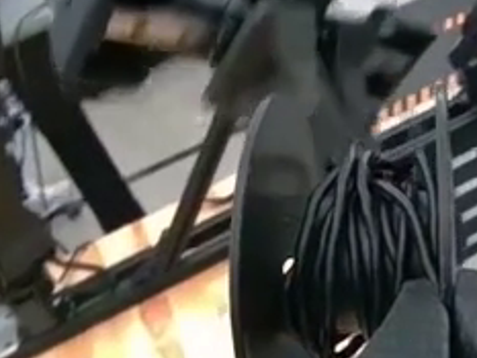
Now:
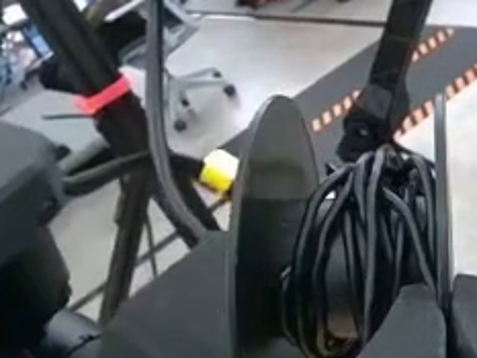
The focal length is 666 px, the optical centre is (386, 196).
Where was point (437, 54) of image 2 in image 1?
out of view
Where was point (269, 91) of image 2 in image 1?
out of view
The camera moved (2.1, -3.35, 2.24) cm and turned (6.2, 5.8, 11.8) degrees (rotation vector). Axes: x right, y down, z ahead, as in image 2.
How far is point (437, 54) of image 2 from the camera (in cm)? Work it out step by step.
Match in image 1: out of view, so can't triangulate
Depth ≈ 319.5 cm
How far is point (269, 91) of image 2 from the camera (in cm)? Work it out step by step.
Match in image 1: out of view, so can't triangulate
Depth ≈ 372.0 cm
